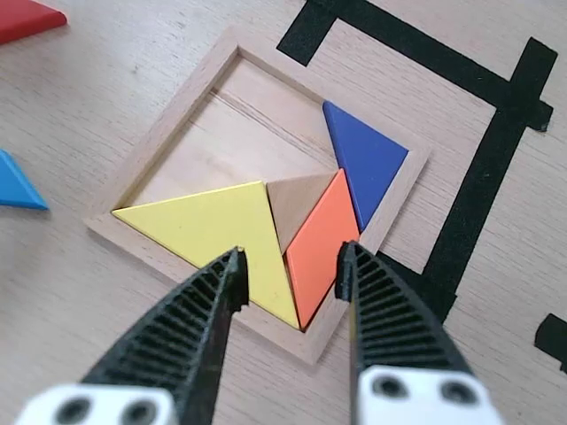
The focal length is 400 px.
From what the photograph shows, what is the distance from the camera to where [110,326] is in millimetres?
175

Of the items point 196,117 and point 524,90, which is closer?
point 196,117

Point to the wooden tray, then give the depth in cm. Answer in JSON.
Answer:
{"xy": [169, 133], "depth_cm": 19.0}

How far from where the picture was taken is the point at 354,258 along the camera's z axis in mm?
119

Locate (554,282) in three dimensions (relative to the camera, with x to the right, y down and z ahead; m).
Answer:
(0.137, 0.037, 0.200)

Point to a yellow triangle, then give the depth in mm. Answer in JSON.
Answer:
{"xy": [217, 232], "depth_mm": 181}

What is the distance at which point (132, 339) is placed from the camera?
0.294ft

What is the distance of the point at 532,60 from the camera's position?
0.227 m

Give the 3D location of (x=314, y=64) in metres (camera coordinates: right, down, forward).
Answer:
(0.019, -0.076, 0.213)

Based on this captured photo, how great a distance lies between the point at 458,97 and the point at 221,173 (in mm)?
133

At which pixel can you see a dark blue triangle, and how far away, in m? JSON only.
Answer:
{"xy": [368, 159], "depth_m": 0.197}

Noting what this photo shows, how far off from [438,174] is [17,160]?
8.01 inches

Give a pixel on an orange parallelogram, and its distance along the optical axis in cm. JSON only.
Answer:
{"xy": [321, 249], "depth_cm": 18.4}

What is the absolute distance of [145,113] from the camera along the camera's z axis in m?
0.198

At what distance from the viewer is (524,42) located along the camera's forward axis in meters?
0.229

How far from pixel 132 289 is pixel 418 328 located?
5.14 inches

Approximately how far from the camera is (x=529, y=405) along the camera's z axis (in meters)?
0.186

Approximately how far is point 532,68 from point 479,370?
16.6 centimetres

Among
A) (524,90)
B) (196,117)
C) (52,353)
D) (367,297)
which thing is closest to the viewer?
(367,297)

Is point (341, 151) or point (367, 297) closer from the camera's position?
point (367, 297)

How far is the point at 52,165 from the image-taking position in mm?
188
